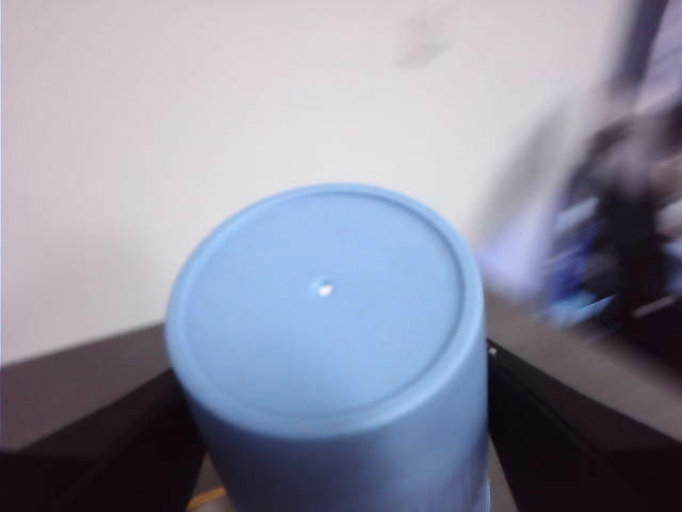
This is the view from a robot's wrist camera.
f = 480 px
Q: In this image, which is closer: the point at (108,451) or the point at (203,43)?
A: the point at (108,451)
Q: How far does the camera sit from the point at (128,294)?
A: 0.807 m
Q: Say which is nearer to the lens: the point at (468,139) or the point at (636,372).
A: the point at (636,372)
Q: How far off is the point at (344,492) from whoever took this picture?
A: 0.079 m
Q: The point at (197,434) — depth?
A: 0.108 m
